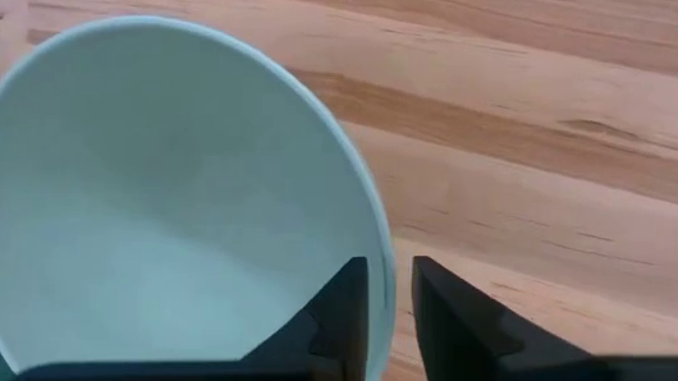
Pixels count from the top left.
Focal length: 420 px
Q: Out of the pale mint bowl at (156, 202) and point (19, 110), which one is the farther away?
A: pale mint bowl at (156, 202)
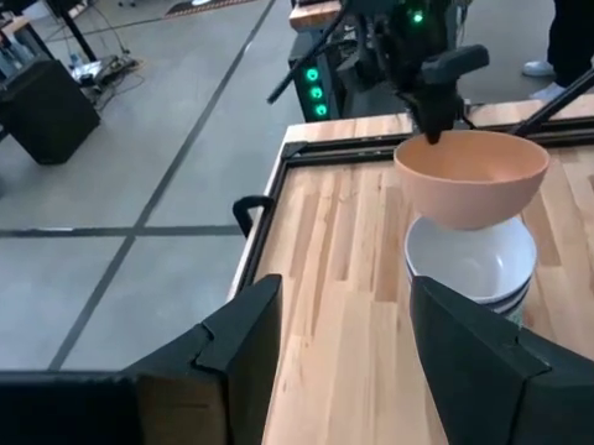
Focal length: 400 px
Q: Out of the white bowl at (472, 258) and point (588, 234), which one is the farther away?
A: point (588, 234)
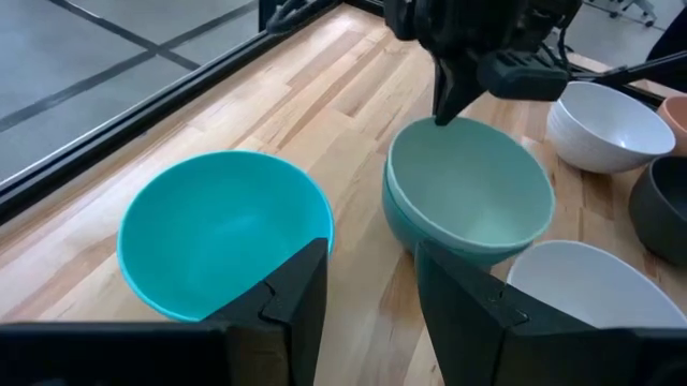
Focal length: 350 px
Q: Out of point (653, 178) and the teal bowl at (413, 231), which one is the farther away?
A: point (653, 178)
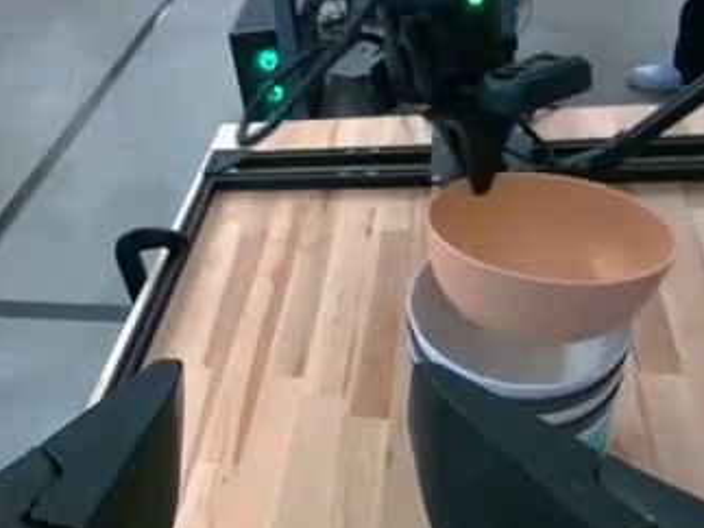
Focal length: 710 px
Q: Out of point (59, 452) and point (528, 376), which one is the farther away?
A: point (528, 376)
